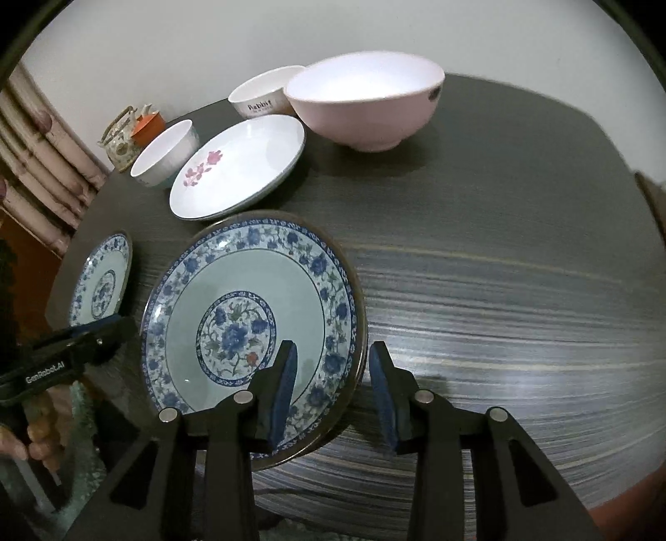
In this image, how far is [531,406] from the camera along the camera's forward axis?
0.113 m

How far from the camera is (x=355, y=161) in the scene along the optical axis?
9.10 inches

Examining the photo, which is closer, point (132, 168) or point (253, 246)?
point (253, 246)

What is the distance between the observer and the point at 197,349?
17.7cm

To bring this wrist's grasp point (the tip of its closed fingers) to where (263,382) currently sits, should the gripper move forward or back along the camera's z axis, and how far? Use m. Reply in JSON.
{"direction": "back", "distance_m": 0.042}

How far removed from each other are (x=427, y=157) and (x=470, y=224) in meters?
0.087

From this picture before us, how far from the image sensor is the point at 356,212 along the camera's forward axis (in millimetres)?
204

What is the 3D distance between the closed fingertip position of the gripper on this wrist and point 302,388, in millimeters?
40

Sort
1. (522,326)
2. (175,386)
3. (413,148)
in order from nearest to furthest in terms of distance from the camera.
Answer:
(522,326) < (175,386) < (413,148)

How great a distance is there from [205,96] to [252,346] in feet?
1.897

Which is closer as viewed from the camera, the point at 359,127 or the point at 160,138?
the point at 359,127

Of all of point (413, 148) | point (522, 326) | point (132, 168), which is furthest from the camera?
point (132, 168)

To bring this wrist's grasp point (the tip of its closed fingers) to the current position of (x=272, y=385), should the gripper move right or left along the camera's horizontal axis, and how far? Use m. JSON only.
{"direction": "left", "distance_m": 0.022}

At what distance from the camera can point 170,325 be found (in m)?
0.188

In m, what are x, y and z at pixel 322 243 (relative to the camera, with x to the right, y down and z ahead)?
(-0.005, -0.025, 0.173)

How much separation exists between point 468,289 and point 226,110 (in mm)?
501

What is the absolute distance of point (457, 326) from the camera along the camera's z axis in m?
0.149

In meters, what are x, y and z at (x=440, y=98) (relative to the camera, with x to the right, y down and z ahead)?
(0.150, -0.247, 0.261)

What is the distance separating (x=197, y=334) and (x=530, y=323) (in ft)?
0.817

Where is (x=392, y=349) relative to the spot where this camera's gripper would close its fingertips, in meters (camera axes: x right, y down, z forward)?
(0.037, 0.007, 0.024)

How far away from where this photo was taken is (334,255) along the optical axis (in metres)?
0.166

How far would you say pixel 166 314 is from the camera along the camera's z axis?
191 millimetres

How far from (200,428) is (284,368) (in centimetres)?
4.2

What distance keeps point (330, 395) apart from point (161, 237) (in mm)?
265

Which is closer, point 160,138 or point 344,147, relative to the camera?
point 344,147

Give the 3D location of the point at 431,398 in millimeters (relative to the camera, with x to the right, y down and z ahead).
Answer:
(32, 38, 71)

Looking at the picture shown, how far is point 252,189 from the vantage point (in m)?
0.240
